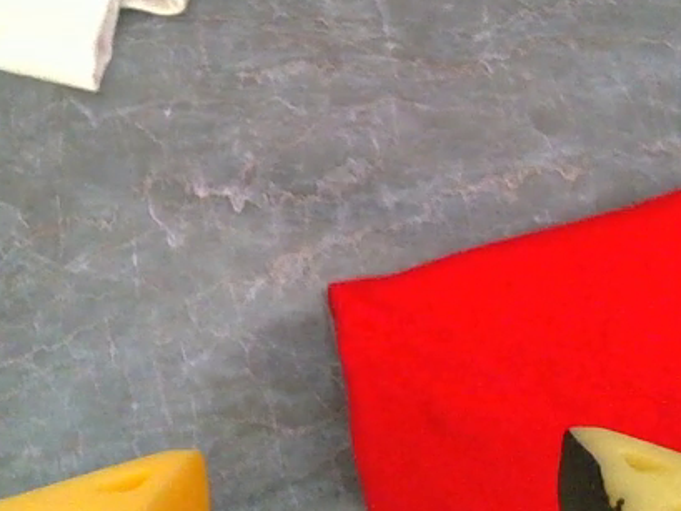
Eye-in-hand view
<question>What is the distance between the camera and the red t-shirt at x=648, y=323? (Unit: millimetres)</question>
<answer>roughly 235 mm</answer>
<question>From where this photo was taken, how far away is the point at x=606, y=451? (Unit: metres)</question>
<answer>roughly 0.082 m</answer>
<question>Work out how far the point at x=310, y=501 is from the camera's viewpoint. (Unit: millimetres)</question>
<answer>roughly 223 mm</answer>
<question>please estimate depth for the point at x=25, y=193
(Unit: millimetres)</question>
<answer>roughly 228 mm</answer>
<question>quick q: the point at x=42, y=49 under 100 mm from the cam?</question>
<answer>no</answer>
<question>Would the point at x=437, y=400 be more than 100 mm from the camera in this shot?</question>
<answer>yes</answer>
